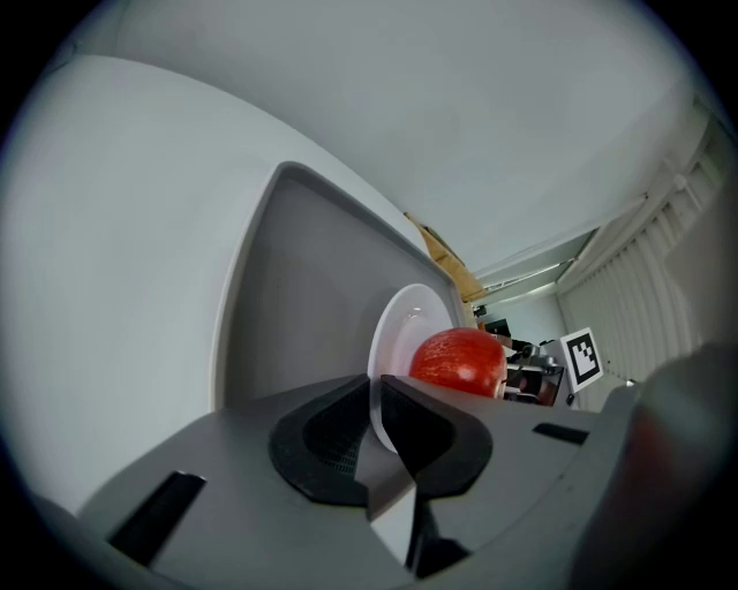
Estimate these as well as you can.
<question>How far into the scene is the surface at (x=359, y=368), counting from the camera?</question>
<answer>Roughly 12.8 centimetres</answer>
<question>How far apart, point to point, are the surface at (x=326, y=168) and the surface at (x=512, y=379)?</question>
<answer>Roughly 35.9 centimetres</answer>
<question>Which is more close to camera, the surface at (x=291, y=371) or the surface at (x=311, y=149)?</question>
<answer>The surface at (x=291, y=371)</answer>
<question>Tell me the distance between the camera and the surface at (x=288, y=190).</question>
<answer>Roughly 12.2 centimetres</answer>
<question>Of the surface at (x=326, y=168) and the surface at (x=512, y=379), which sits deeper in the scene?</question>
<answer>The surface at (x=326, y=168)</answer>
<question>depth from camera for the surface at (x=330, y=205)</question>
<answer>Roughly 16.0 centimetres</answer>
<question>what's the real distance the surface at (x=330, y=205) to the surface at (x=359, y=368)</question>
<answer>Roughly 15.3 centimetres</answer>
